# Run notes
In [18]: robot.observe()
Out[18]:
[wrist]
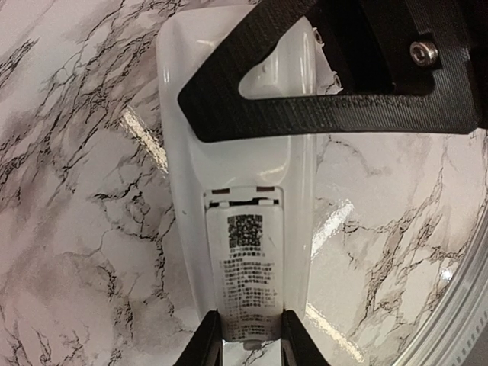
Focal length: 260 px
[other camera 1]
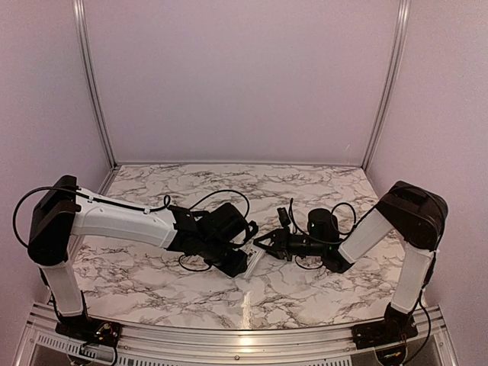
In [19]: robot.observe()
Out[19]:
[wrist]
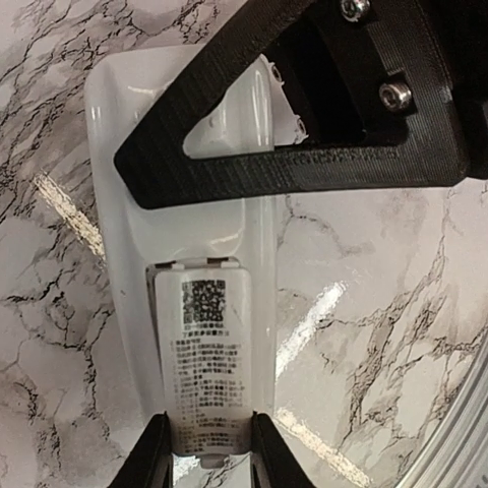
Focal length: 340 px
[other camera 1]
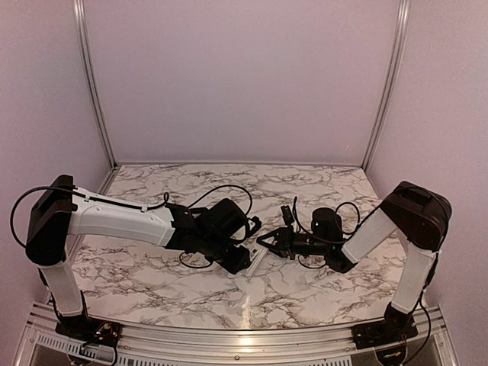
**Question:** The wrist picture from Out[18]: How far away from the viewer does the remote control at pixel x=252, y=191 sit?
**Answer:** 75 mm

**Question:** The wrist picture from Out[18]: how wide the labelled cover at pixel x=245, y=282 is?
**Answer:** 23 mm

